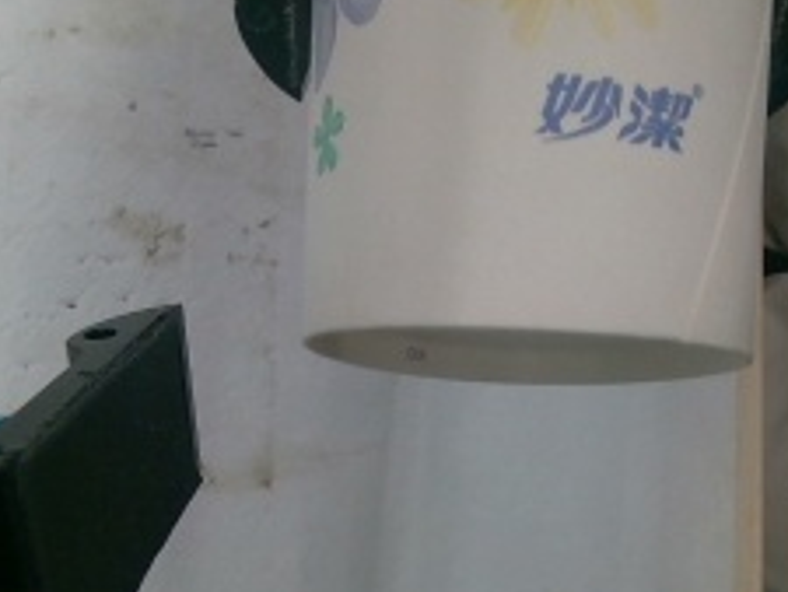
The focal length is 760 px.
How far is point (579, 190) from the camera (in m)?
0.073
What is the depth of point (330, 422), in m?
0.217
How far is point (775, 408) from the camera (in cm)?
38.3
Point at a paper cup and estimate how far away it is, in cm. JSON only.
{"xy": [534, 96], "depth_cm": 7.3}
